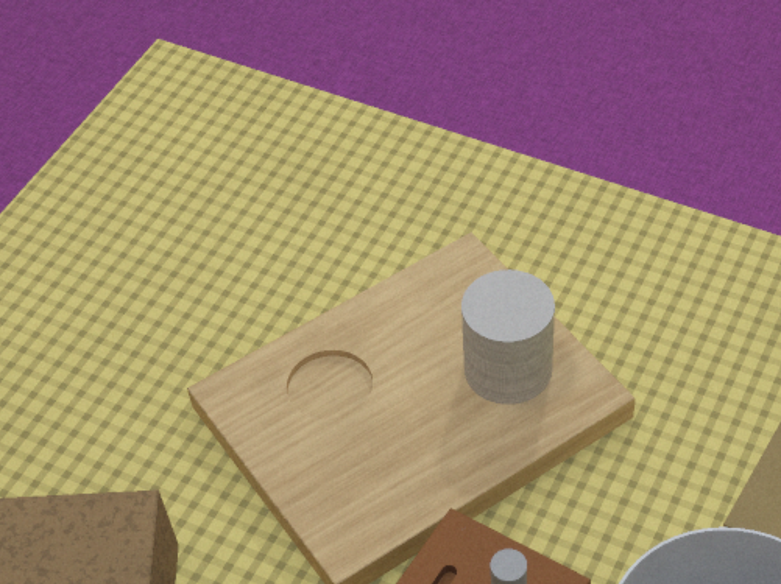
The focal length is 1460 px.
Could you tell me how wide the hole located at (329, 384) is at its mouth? 4.1 cm.
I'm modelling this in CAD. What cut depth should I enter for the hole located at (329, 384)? 0.5 cm.
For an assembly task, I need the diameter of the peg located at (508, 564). 1.4 cm.
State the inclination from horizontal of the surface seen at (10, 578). 0 degrees.
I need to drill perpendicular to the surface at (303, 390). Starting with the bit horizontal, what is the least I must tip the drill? 90 degrees.
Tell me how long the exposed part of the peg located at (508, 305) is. 4.7 cm.
